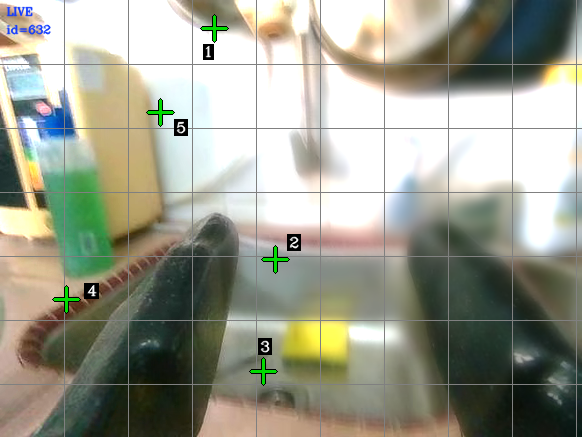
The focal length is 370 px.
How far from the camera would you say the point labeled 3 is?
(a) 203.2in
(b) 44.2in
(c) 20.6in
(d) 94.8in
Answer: (c)
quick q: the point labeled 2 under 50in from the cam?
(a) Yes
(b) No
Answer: (a)
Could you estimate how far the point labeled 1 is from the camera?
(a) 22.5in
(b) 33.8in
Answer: (a)
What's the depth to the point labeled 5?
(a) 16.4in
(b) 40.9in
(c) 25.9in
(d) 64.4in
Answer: (c)
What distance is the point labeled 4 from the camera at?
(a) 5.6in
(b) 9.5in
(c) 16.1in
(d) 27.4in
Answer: (c)
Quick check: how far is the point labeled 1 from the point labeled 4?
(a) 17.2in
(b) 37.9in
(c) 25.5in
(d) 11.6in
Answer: (a)
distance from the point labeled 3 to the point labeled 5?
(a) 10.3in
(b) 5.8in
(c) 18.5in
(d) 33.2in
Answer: (c)
